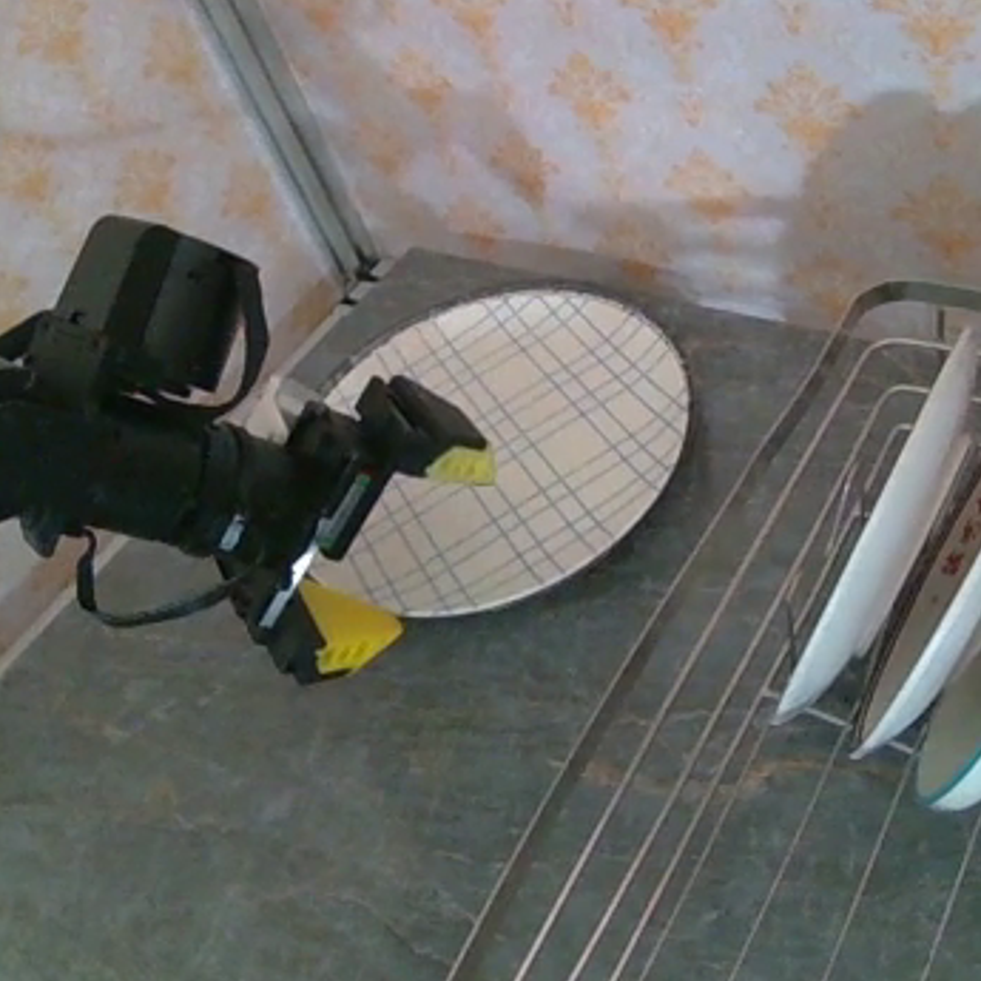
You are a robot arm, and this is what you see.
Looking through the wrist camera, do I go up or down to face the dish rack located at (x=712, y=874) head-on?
down
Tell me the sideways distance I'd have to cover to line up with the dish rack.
right 9.6 centimetres
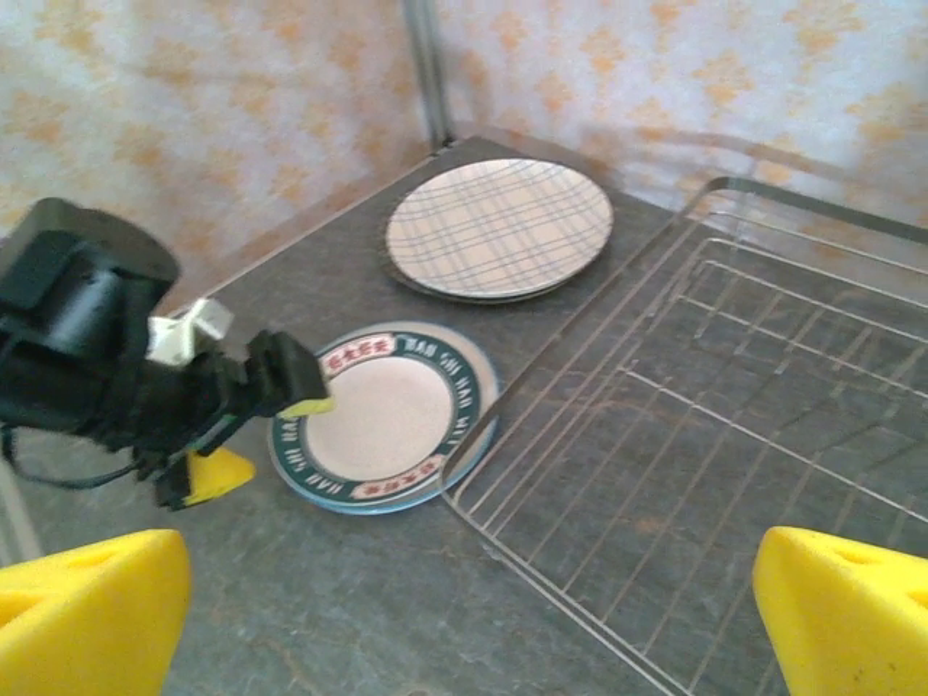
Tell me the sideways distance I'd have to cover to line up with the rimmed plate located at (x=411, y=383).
left 5.5 centimetres
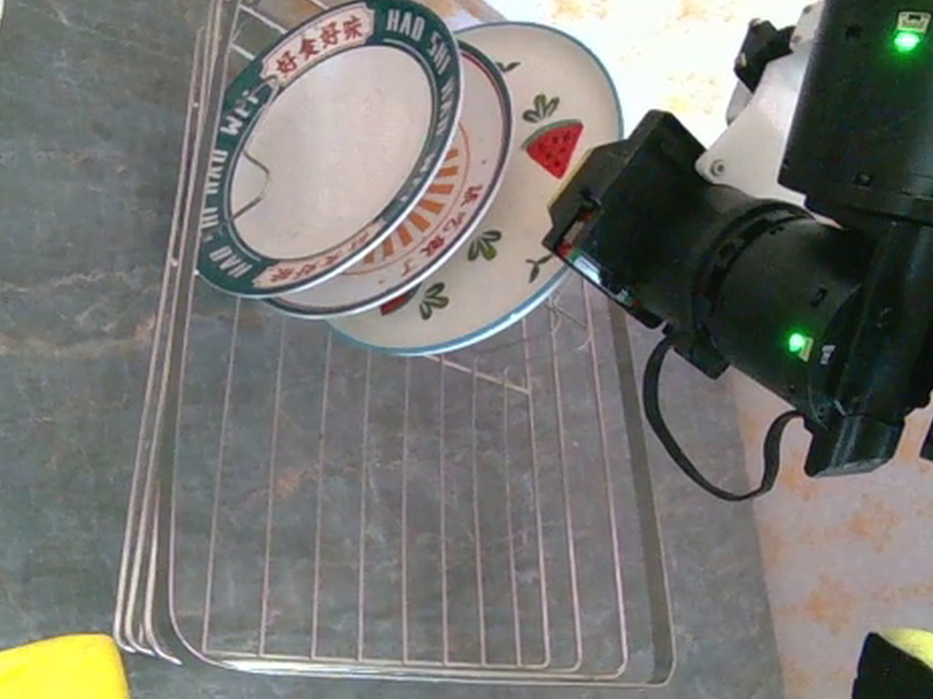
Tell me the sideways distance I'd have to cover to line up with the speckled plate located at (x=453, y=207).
left 1.8 centimetres
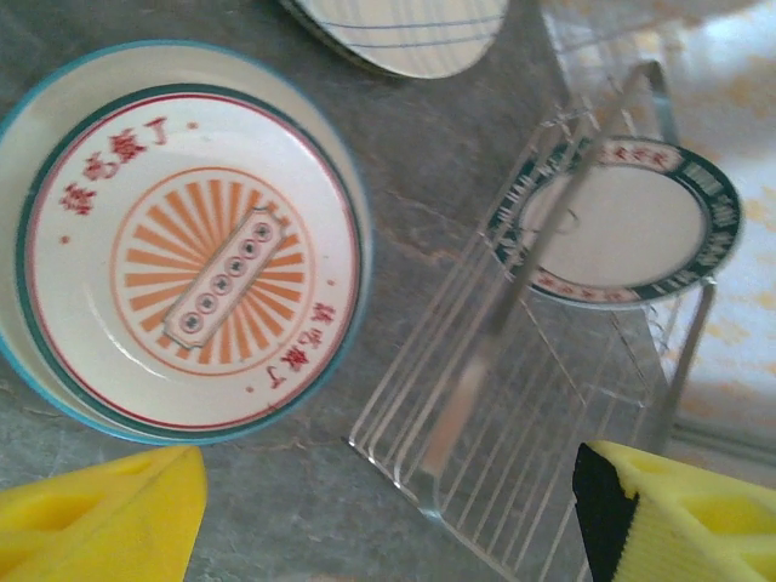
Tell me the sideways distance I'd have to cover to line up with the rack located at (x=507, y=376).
right 11.9 centimetres
